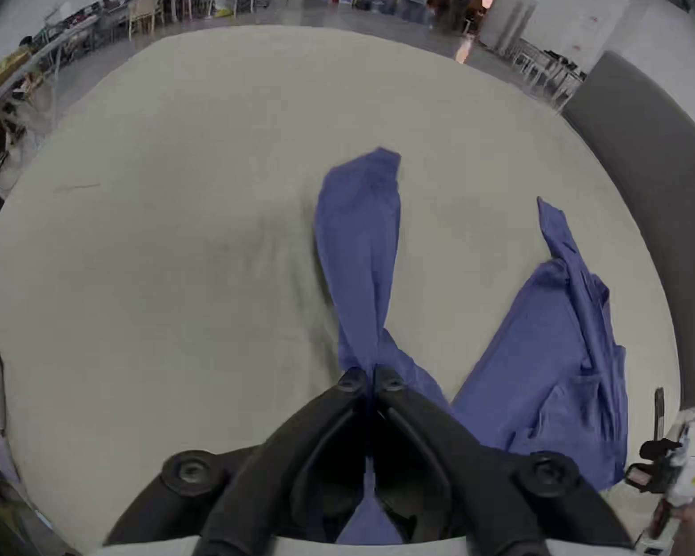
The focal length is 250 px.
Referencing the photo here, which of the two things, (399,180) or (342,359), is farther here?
(399,180)

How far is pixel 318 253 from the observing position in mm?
268

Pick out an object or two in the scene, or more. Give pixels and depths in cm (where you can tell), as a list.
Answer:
- pale sheet (169, 239): 24.5 cm
- blue shirt (553, 367)

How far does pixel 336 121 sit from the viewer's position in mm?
369

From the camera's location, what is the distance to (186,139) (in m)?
0.308

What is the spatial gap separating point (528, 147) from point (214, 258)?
2.380ft

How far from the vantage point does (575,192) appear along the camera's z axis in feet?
1.479

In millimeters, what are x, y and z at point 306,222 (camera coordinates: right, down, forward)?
(-47, -63, 282)

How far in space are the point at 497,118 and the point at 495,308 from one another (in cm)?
56.9

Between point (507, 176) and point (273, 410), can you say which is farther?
point (507, 176)

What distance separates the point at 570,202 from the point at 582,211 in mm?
51

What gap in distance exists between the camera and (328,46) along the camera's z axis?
54.1cm

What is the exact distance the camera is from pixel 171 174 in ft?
0.916

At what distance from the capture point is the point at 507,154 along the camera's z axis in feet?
1.430

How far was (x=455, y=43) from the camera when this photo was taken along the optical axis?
9.850ft

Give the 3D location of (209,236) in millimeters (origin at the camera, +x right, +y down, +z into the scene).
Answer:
(-156, -43, 255)

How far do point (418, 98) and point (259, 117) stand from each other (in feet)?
1.179

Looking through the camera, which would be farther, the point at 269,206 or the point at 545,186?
the point at 545,186
